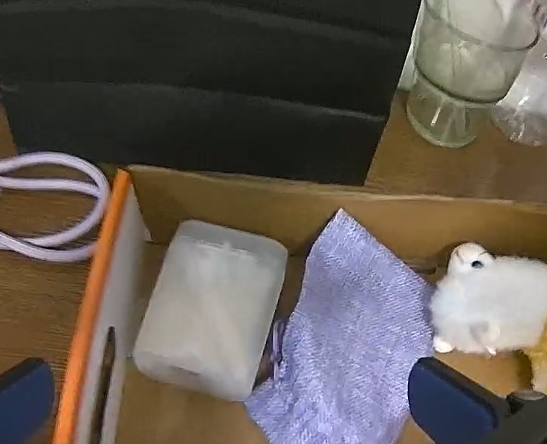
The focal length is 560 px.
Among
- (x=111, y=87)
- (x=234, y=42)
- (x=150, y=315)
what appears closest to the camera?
(x=150, y=315)

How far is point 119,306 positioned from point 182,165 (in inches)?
5.34

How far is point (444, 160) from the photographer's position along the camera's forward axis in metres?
0.411

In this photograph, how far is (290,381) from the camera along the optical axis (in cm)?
27.5

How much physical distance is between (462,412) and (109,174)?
1.038ft

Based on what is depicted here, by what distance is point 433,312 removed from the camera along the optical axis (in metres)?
0.306

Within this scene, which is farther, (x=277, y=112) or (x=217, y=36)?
(x=277, y=112)

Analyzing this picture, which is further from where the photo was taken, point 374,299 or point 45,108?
point 45,108

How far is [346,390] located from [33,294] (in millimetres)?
194

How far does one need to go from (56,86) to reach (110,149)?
0.061 m

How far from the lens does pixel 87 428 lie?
0.230 meters

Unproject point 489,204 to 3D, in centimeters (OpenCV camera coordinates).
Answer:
(12.1, -1.0, 29.7)

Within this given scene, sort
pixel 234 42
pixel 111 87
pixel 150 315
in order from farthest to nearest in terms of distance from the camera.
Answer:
pixel 111 87
pixel 234 42
pixel 150 315

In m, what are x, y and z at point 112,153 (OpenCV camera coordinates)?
(-0.111, -0.048, 0.375)

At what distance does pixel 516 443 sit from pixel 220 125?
11.90 inches

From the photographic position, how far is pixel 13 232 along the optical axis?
0.339 m

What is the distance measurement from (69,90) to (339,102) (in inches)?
6.71

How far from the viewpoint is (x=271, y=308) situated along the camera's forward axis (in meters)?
0.300

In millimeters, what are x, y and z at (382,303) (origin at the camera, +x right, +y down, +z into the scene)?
(63, 47, 314)

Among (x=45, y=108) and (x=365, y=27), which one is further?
(x=45, y=108)

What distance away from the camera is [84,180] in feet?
1.183

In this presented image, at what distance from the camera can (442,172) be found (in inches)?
15.93

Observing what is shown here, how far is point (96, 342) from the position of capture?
0.245 meters
